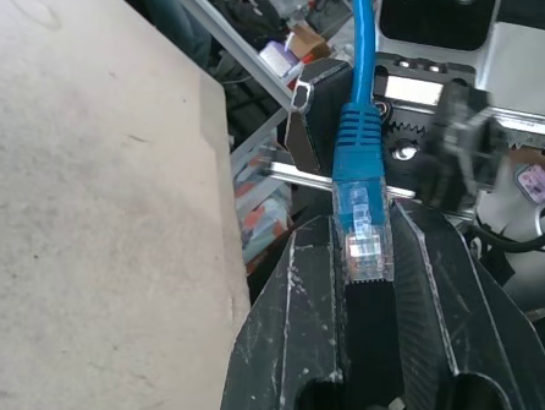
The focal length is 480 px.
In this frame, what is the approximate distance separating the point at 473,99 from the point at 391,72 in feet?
0.102

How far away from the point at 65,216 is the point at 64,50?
193 millimetres

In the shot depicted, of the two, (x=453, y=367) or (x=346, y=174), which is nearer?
(x=453, y=367)

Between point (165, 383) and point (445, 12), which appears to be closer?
point (445, 12)

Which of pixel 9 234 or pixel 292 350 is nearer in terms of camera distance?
pixel 292 350

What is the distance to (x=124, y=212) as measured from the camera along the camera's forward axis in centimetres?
30.9

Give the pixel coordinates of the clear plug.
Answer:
[367, 240]

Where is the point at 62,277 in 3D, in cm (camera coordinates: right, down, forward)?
(-10.0, 3.4, 24.0)

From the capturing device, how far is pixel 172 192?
0.370 meters

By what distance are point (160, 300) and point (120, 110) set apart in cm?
18.7

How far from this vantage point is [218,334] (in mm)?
295

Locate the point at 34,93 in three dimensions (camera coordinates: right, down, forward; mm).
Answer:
(-154, -73, 329)

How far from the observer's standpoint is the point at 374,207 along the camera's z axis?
0.100 metres

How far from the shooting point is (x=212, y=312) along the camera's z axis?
0.305m

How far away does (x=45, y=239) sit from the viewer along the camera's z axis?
0.817 feet

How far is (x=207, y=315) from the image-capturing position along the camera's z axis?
0.300 m

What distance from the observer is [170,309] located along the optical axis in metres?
0.280

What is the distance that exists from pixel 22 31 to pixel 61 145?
0.409 ft
